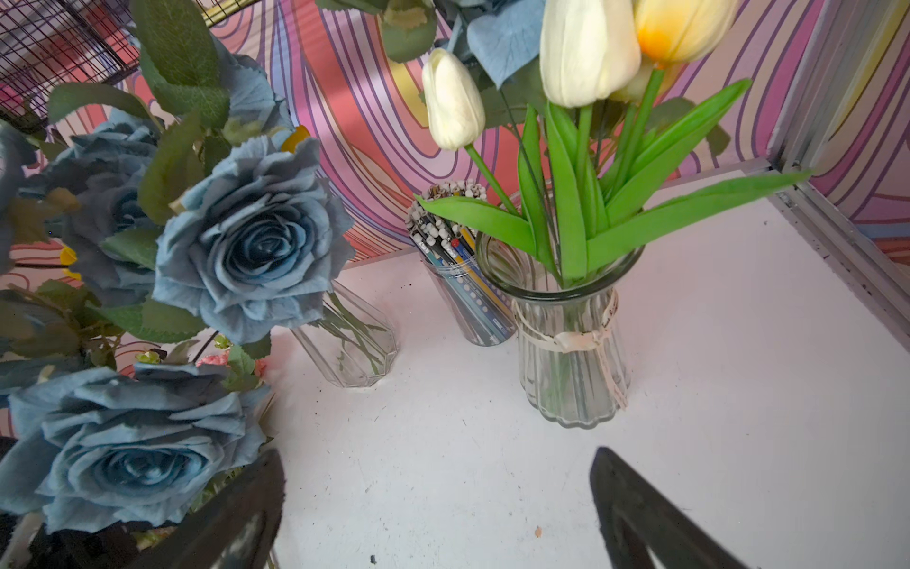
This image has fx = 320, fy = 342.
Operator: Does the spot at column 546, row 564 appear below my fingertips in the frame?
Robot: Yes.
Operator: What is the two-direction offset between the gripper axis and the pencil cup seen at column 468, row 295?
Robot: Right by 29 mm and down by 78 mm.
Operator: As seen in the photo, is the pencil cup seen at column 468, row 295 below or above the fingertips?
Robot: Above.
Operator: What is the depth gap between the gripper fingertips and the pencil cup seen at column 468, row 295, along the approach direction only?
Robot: Approximately 244 mm.
